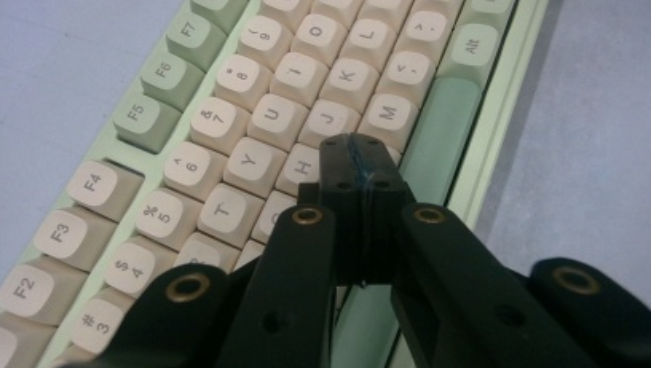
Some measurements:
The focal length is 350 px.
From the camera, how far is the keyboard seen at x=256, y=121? 12.2 cm
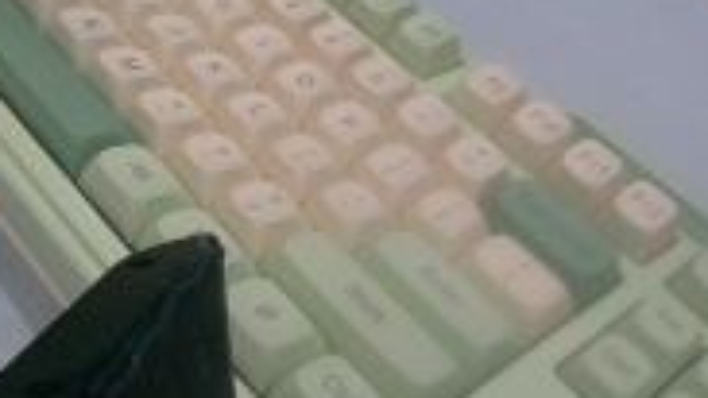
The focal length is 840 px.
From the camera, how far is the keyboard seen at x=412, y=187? 21.0 cm
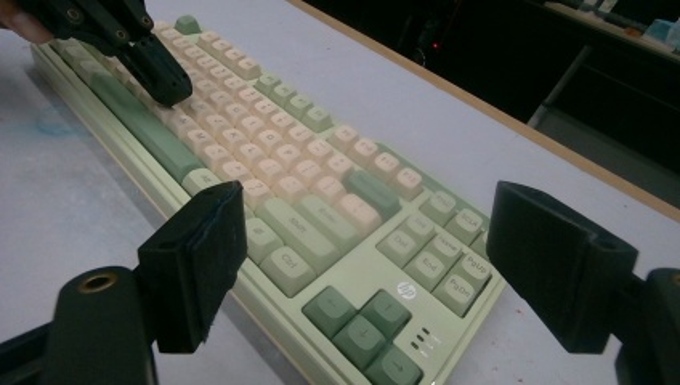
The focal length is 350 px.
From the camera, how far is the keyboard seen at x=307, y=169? 22.0 cm
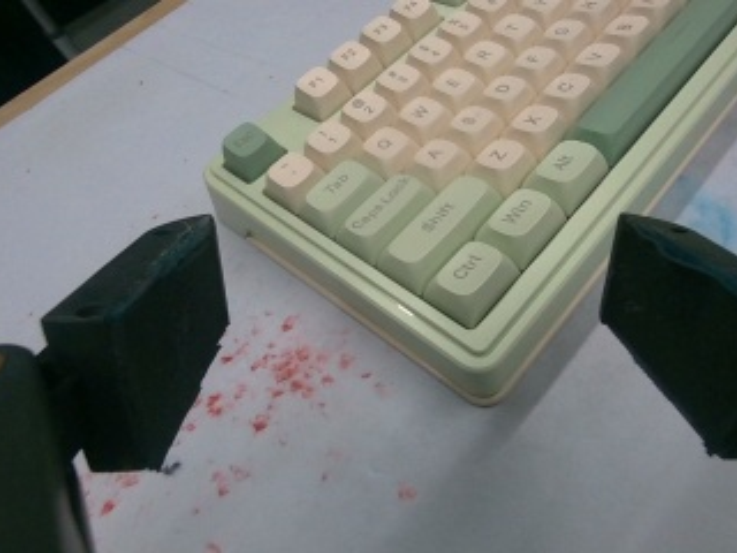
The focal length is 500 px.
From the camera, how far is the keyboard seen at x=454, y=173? 16.2 cm
